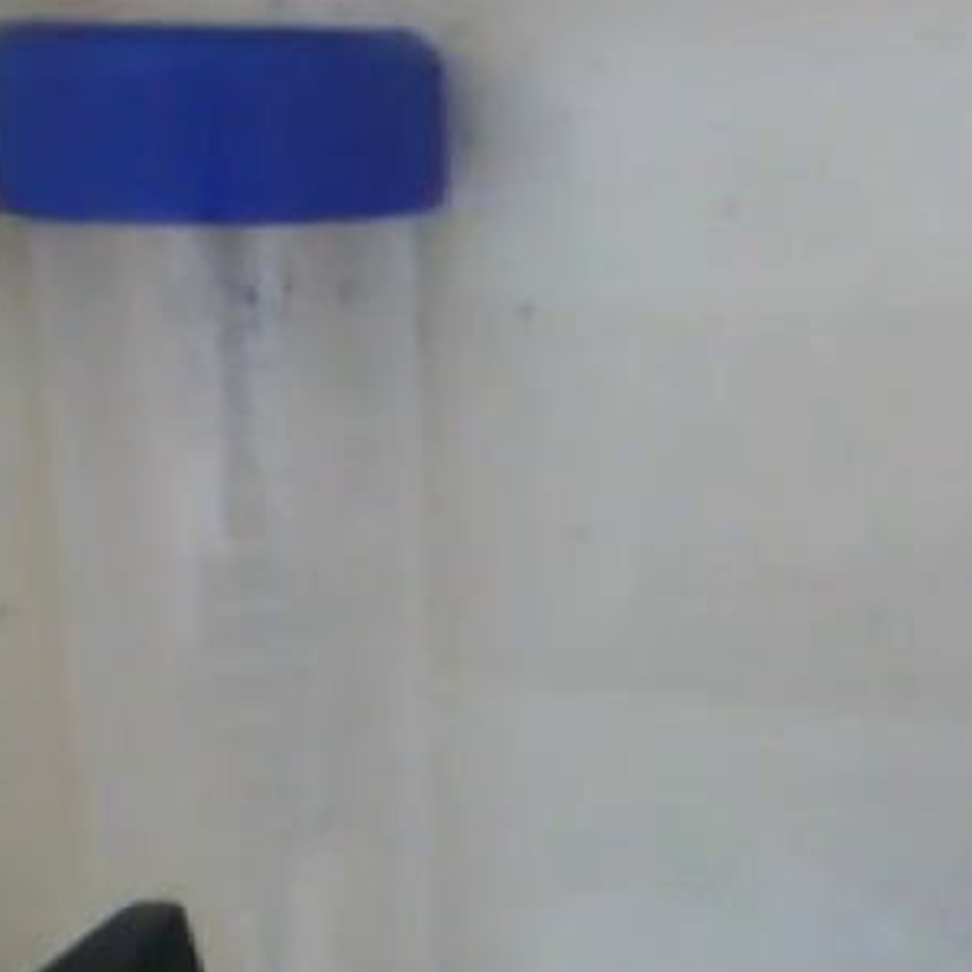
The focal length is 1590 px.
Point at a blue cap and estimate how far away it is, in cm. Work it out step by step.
Position in the image: (215, 124)
Opposite edges: (210, 27), (210, 221)
Size in the image = 221 - 27 = 194 px
True size ≈ 1.3 cm
Depth = focal length * true size / size in the image = 1590 * 1.3 / 194 = 10.7 cm
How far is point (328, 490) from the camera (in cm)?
14.1
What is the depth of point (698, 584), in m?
0.139
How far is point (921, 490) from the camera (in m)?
0.133
